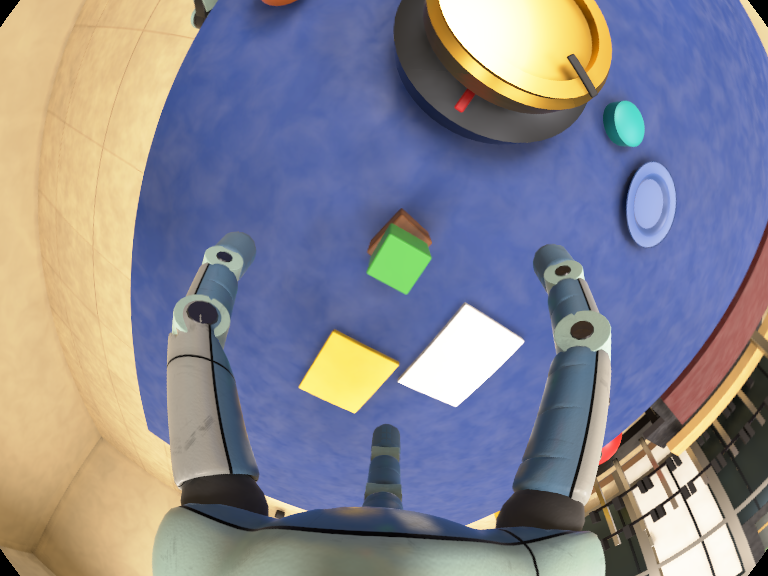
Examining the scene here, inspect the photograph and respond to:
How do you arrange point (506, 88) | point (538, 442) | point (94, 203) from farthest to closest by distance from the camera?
point (94, 203)
point (506, 88)
point (538, 442)

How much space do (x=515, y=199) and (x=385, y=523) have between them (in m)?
0.309

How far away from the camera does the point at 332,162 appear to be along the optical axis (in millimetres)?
264

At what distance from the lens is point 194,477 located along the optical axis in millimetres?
36

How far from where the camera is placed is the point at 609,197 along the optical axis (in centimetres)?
25.4

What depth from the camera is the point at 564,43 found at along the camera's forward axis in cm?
11.6

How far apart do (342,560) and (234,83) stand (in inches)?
14.32

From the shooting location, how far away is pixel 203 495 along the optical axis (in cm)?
3.4

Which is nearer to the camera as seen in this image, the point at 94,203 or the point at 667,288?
the point at 667,288

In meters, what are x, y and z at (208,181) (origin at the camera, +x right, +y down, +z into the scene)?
(-0.210, -0.127, 0.272)

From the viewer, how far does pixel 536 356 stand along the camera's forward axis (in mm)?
360

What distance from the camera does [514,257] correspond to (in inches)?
11.73

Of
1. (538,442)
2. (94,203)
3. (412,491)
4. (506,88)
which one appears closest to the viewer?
(538,442)

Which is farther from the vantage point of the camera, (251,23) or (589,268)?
(589,268)

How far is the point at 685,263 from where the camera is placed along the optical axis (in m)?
0.275

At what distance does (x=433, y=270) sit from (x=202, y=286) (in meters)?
0.261

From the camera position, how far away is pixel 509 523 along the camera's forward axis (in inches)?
1.40

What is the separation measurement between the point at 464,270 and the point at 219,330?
0.279 m

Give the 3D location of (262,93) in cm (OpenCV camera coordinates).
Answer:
(-13.0, -20.8, 22.9)

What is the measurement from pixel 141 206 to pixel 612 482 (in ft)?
15.294

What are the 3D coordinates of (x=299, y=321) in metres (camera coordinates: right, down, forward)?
(-0.110, 0.043, 0.350)

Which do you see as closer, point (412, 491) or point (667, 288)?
point (667, 288)

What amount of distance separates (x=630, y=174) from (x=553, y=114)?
17.4cm
